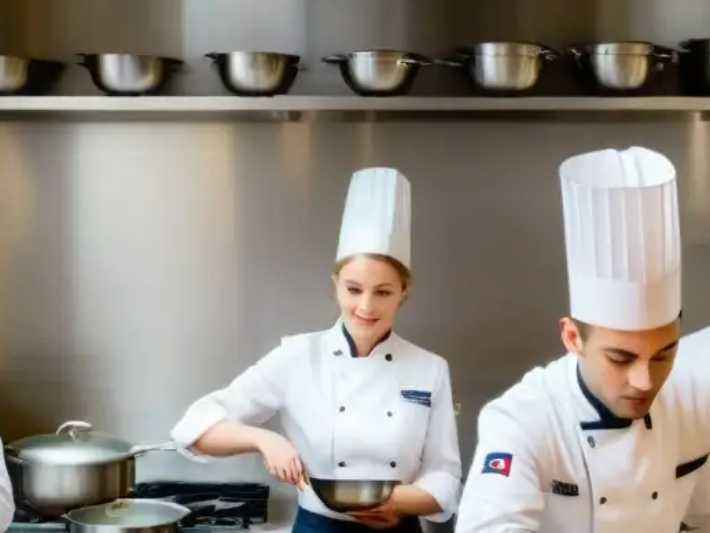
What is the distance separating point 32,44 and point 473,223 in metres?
1.42

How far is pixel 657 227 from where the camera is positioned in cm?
227

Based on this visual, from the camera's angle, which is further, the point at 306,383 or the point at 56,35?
the point at 56,35

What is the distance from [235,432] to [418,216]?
45.8 inches

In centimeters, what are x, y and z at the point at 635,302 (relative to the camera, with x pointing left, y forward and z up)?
(-43, 220, -6)

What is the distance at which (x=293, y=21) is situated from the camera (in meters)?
4.30

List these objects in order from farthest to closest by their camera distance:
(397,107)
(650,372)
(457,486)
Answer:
(397,107) > (457,486) > (650,372)

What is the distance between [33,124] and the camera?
4.37 m

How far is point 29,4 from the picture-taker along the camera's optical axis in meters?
4.34

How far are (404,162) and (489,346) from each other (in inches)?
24.0

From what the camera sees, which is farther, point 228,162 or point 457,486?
point 228,162

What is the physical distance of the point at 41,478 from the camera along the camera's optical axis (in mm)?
3684

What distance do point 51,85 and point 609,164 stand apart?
94.7 inches

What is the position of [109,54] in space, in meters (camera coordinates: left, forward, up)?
(0.69, 4.11, 0.60)

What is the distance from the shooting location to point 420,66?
414cm

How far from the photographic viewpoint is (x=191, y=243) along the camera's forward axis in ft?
14.3

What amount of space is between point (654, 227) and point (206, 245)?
230cm

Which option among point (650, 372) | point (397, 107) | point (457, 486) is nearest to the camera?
point (650, 372)

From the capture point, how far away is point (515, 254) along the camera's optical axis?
4.31 meters

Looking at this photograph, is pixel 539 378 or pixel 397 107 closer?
pixel 539 378

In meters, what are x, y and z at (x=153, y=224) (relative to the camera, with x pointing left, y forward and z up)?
(0.61, 4.37, 0.13)

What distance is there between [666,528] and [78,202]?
2453 mm

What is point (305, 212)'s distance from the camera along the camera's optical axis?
14.3 feet
